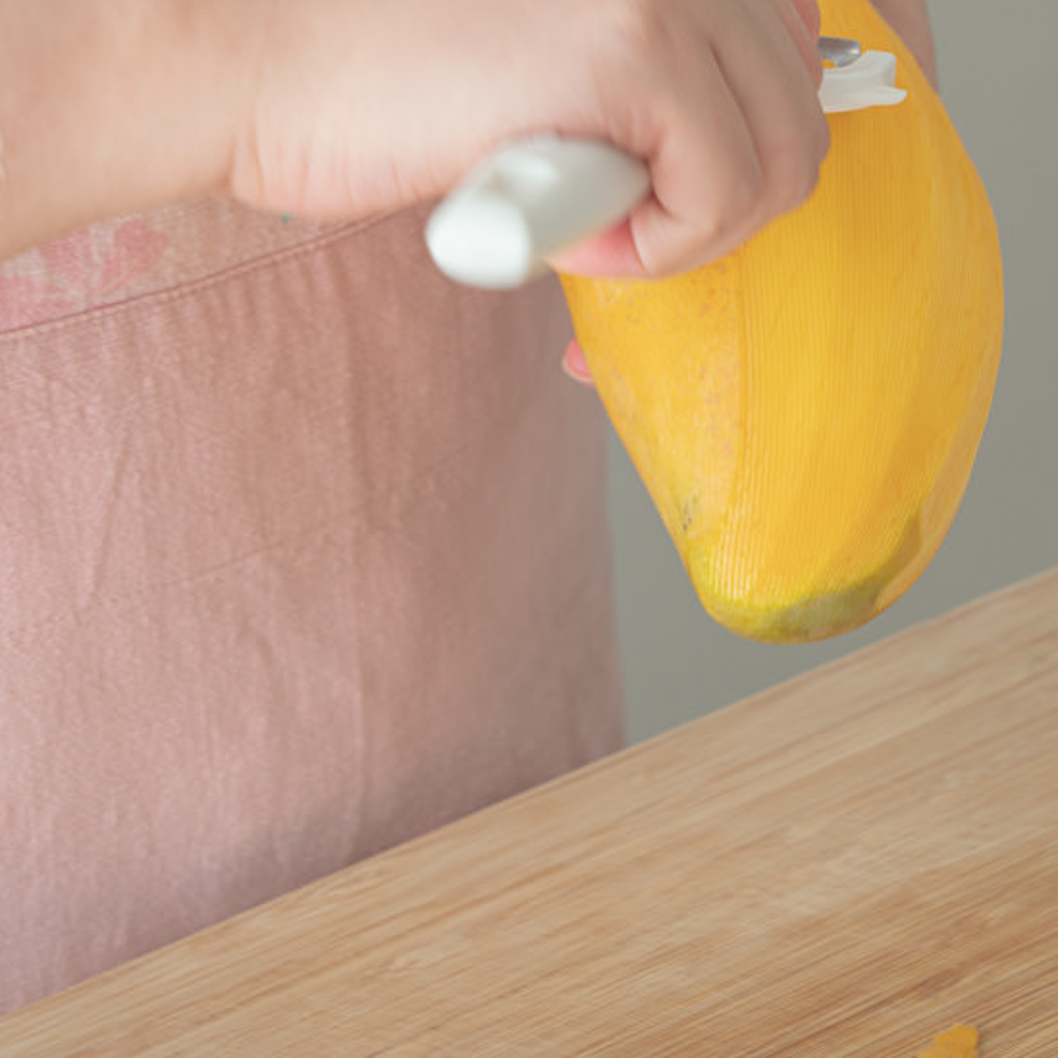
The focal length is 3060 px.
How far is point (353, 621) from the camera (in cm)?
112.9
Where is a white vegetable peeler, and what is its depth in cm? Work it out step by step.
Pixel: (594, 185)
Edge pixels: (426, 249), (899, 60)
Apparent size = √((899 − 426)² + (249 − 60)²) = 509 px
Real size ≈ 12.6 cm
Depth = focal length × real size ÷ apparent size = 3060 × 12.6 ÷ 509 = 75.7 cm
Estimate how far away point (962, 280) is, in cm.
92.1
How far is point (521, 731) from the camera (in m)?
1.225
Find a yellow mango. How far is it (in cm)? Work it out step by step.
Pixel: (819, 367)
Edge pixels: (744, 631), (902, 49)
Apparent size = √((902 − 744)² + (631 − 49)²) = 603 px
Real size ≈ 17.8 cm
Depth = focal length × real size ÷ apparent size = 3060 × 17.8 ÷ 603 = 90.3 cm
